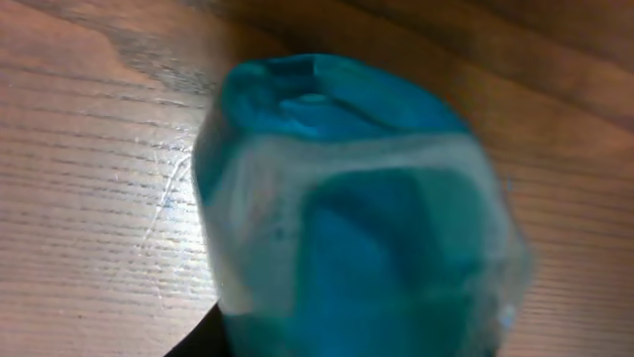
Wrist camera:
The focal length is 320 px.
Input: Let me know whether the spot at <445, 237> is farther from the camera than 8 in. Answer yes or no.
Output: no
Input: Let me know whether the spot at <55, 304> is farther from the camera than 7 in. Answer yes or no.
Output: no
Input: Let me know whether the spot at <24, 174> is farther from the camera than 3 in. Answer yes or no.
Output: yes
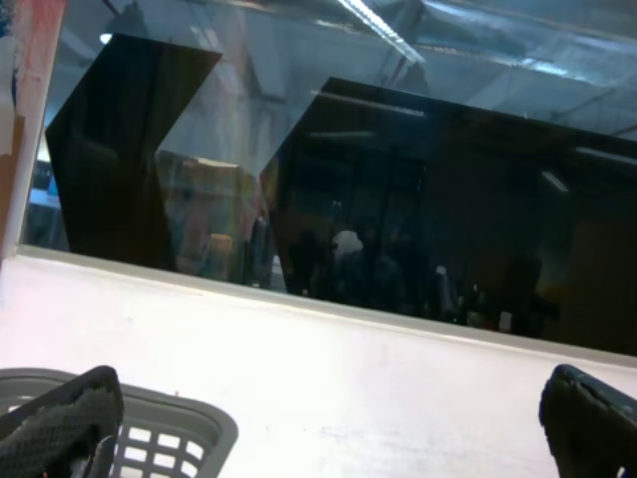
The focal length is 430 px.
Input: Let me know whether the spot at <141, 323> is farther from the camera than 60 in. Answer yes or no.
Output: no
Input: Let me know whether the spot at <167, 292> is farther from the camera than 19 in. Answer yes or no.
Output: yes
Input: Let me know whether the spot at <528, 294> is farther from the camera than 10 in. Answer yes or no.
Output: yes
